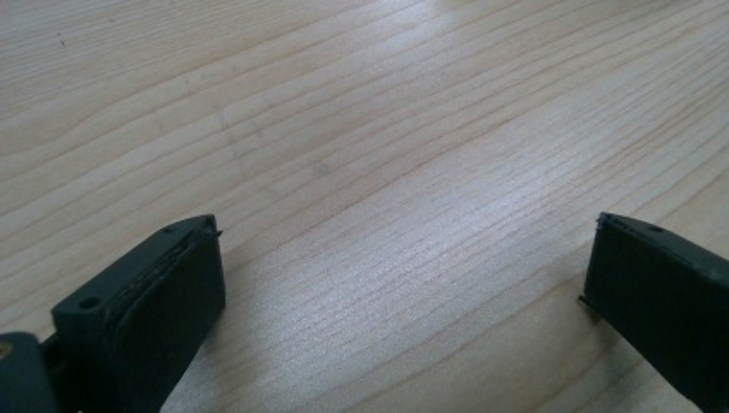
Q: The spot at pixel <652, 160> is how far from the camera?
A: About 11.4 centimetres
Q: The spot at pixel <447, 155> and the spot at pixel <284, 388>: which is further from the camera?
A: The spot at pixel <447, 155>
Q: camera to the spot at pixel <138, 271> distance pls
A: About 6.1 centimetres
